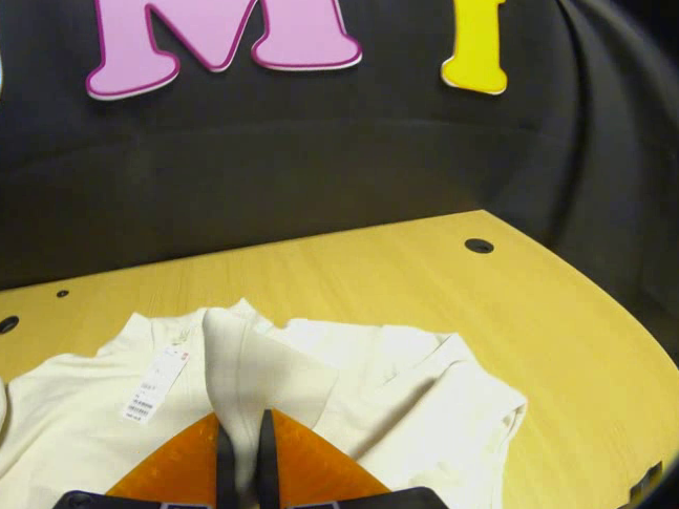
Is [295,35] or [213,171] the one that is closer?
[295,35]

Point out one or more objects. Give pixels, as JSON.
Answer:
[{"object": "wooden table", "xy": [576, 322]}]

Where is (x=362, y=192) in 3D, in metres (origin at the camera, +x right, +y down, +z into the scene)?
(0.044, -0.122, 0.585)

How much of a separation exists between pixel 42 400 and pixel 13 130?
410mm

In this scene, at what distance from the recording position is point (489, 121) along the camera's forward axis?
58.0cm

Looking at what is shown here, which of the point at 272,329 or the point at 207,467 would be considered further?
the point at 272,329

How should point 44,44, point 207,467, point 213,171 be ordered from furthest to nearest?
point 213,171
point 44,44
point 207,467

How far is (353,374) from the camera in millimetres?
323

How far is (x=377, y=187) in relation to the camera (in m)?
0.59

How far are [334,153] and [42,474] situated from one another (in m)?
0.61

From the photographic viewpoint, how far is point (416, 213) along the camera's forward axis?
2.217ft

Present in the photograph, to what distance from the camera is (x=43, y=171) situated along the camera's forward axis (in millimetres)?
323

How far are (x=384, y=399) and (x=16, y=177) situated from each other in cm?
57.7

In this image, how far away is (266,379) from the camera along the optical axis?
15.0 centimetres

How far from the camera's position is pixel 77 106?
0.957 feet

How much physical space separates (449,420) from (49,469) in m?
0.37

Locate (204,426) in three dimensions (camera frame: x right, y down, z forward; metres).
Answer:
(-0.049, 0.079, 0.110)

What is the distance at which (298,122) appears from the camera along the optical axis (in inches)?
17.75
